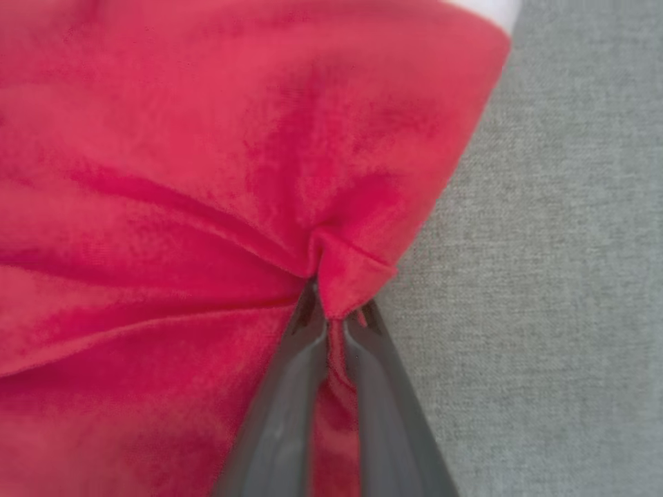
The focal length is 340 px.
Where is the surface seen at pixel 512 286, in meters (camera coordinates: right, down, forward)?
(0.065, 0.014, 0.119)

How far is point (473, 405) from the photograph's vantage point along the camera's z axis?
0.115 meters

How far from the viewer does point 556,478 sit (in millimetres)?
118

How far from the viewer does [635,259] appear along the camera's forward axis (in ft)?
0.402

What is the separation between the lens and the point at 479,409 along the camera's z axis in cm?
11.5

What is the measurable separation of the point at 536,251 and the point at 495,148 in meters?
0.041

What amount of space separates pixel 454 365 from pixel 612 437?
72mm

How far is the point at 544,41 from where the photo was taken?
12.4cm

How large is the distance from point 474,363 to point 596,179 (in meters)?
0.084

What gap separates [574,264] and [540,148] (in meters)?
0.046

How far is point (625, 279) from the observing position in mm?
122

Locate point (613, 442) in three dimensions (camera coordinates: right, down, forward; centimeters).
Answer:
(10.8, 7.5, 12.0)

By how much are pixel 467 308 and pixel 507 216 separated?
3.7cm

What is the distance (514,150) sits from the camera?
122 mm

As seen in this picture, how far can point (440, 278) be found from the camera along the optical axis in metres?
0.118

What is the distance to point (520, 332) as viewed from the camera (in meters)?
0.118

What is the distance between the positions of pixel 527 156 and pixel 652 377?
0.330ft

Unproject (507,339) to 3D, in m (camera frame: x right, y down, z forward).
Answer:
(0.063, 0.033, 0.118)
